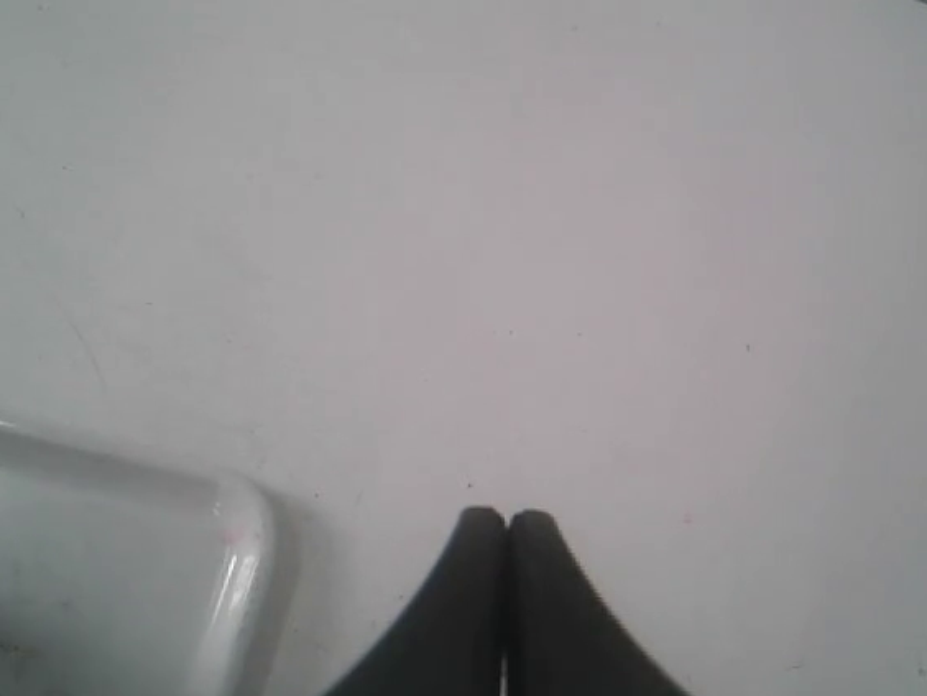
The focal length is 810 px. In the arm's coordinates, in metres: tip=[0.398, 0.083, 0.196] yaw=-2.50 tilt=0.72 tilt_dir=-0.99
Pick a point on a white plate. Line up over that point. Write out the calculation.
White plate: at (127, 560)
Going straight down, the gripper lands at: (467, 629)
Error right in the image ≈ -0.125 m
Error up in the image ≈ 0.023 m
Image right, in the arm's axes = (cos(yaw), sin(yaw)) = (cos(-2.50), sin(-2.50)) = (-0.801, -0.598)
Image up, in the arm's axes = (-sin(yaw), cos(yaw)) = (0.598, -0.801)
Move = error right × image right + error up × image up = -0.125 × (-0.801, -0.598) + 0.023 × (0.598, -0.801) = (0.114, 0.056) m
Goal = tip + move = (0.398, 0.083) + (0.114, 0.056) = (0.512, 0.139) m
Distance to move = √(0.114² + 0.056²) = 0.127 m
Lined up to begin with (within 0.02 m)? 0.127 ≥ 0.02, so no
